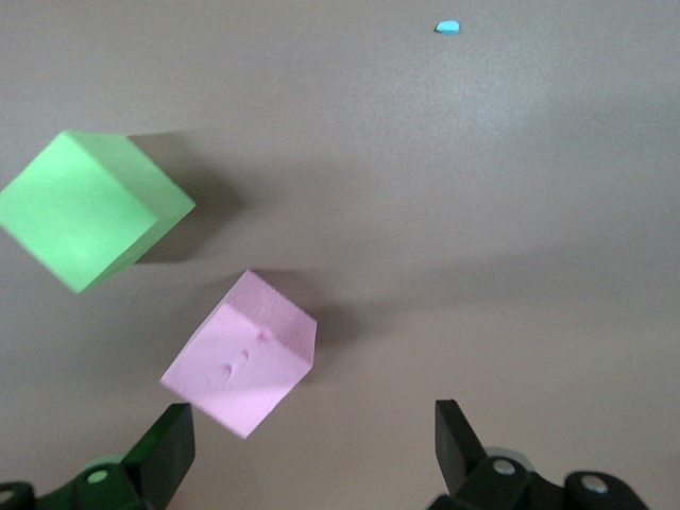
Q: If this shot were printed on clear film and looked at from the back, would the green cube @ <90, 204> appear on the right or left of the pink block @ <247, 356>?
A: right
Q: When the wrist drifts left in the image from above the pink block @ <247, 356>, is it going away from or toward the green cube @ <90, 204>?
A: toward
